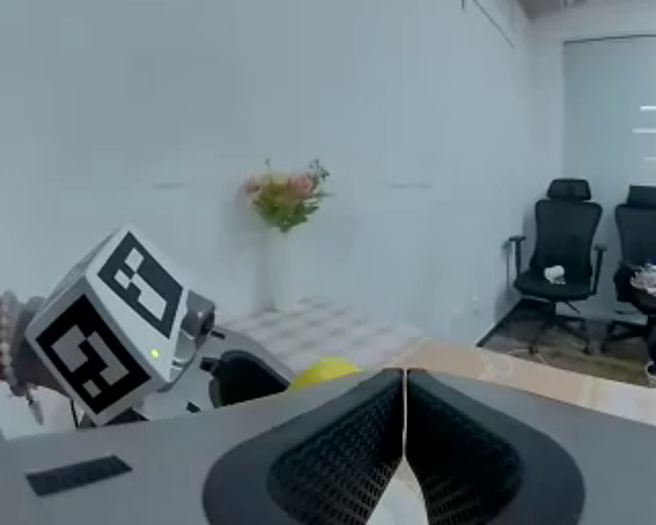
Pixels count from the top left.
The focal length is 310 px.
- camera depth of the surface at 307,27: 0.68 m
- depth of the surface at 603,160: 1.45 m
- closest between the surface at 558,252 and the surface at 332,121: The surface at 332,121
- the surface at 563,48 camera distance: 1.42 m
- depth of the surface at 248,207: 0.71 m
- Euclidean the surface at 603,160–the surface at 270,270: 2.19 m
